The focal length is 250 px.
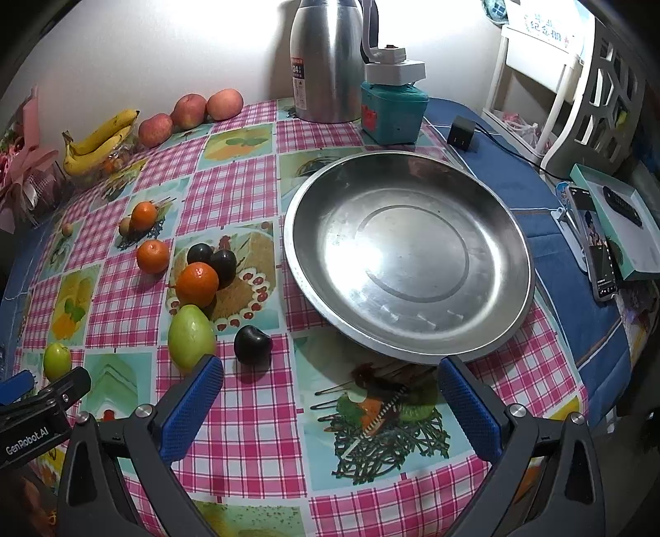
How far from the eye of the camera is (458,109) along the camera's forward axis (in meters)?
0.43

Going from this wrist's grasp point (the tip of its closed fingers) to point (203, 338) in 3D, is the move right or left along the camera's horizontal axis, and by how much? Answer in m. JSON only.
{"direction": "left", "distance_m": 0.090}

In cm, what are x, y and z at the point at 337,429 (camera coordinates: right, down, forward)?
(0.6, 9.6, 14.8)

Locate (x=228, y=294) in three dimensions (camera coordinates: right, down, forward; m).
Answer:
(-0.087, 0.009, 0.209)

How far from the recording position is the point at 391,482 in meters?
0.12

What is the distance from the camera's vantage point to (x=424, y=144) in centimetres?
32.8

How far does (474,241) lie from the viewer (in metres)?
0.23

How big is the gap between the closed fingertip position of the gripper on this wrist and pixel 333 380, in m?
0.05

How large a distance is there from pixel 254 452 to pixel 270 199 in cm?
24.2

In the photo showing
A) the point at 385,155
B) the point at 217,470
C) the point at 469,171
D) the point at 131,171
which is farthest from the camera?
the point at 131,171

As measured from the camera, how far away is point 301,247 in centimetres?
20.3

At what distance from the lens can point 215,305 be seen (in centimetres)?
20.4

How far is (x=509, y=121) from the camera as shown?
0.39 metres

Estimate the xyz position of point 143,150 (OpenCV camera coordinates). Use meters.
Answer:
(-0.398, -0.284, 0.377)

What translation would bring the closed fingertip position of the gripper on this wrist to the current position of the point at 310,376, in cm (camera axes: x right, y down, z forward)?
(-1.4, 3.0, 4.4)

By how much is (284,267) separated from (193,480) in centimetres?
19.3

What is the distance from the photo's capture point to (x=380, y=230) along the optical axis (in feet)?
0.79

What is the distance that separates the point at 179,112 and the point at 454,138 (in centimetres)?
50.8

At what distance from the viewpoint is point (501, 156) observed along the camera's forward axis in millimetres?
330

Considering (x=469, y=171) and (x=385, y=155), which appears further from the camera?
(x=469, y=171)

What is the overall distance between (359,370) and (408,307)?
6.5cm

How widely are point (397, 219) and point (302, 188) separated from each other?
0.10 metres

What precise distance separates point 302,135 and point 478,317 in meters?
0.34

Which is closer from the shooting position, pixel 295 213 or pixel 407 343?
pixel 407 343

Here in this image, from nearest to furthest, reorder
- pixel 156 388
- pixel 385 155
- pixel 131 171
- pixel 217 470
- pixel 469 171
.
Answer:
1. pixel 217 470
2. pixel 156 388
3. pixel 385 155
4. pixel 469 171
5. pixel 131 171

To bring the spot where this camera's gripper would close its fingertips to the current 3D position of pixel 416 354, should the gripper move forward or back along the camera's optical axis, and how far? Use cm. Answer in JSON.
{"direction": "forward", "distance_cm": 1.8}

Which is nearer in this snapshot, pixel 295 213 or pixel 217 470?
pixel 217 470
